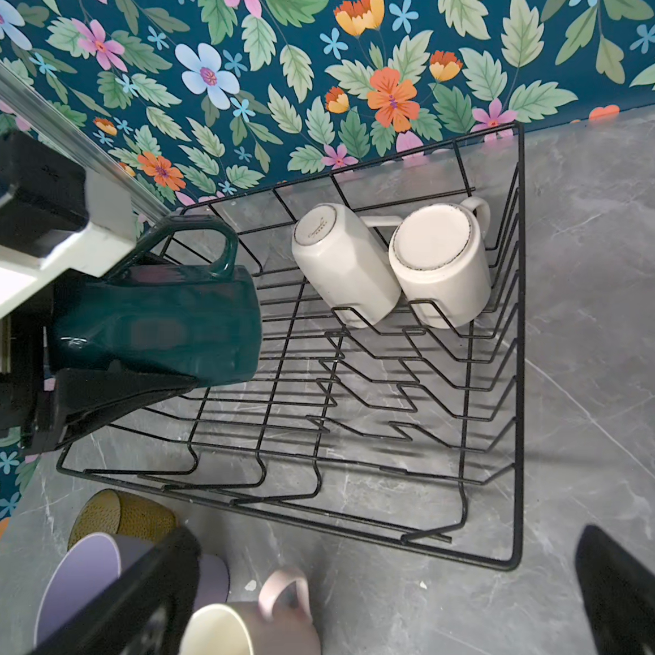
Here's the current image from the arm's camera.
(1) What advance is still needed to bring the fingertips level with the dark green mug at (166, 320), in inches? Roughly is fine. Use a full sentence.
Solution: Along the tool axis, the dark green mug at (166, 320) sits beyond the tool tip by 5 in.
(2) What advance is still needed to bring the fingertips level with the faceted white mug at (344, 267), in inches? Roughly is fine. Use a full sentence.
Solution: Along the tool axis, the faceted white mug at (344, 267) sits beyond the tool tip by 11 in.
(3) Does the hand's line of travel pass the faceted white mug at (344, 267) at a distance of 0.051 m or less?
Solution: Yes.
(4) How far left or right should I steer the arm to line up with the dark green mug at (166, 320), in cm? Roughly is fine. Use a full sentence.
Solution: The lateral move that lines the hand up with the dark green mug at (166, 320) is 12 cm to the left.
